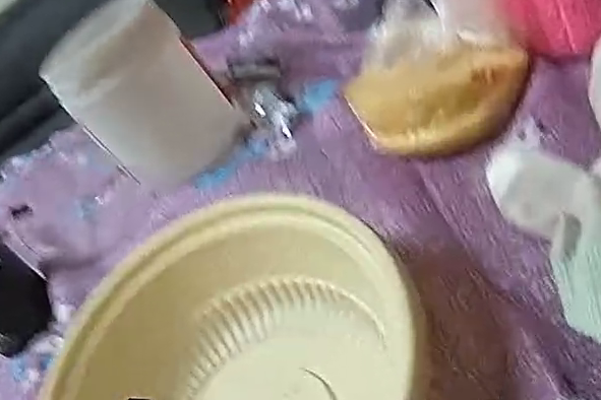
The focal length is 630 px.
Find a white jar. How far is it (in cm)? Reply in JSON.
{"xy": [122, 71], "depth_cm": 32.6}
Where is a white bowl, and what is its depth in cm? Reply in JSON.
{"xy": [269, 324], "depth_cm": 23.8}
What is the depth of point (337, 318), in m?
0.221
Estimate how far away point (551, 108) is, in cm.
25.1
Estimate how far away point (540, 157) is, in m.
0.209
